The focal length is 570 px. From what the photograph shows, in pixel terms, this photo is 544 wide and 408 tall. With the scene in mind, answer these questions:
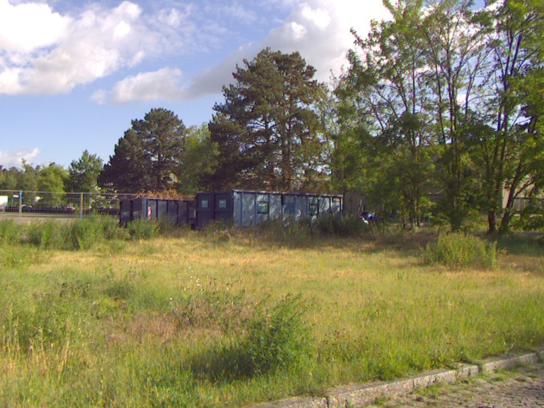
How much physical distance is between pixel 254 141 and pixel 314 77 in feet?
42.1

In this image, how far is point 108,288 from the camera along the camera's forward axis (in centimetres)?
920

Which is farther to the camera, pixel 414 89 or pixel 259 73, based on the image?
pixel 259 73

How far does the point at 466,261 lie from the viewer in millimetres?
14665

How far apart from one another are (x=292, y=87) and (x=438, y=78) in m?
39.3

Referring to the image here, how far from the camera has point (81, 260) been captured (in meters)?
12.4

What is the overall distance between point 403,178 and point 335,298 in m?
14.8

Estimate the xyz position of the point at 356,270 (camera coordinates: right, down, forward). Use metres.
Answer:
(1.74, 1.38, 12.93)

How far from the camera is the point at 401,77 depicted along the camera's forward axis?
26.2 meters

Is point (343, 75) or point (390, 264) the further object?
point (343, 75)

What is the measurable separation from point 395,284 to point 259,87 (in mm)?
53881

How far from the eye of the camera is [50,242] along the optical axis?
608 inches

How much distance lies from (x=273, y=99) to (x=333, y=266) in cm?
6409

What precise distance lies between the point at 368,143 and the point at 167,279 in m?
15.4

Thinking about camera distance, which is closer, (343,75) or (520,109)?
(520,109)

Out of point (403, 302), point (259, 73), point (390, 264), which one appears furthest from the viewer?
point (259, 73)

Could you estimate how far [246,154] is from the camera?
57.9m

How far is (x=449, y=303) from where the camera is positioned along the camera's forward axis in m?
8.39

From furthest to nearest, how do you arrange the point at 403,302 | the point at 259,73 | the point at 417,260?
the point at 259,73 > the point at 417,260 > the point at 403,302

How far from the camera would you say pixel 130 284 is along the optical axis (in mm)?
8975

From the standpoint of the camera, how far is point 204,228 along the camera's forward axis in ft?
65.4

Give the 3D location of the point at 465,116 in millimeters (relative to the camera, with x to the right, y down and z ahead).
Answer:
(6933, -3093, 22733)

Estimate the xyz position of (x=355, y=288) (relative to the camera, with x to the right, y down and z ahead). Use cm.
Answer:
(137, 137, 1022)
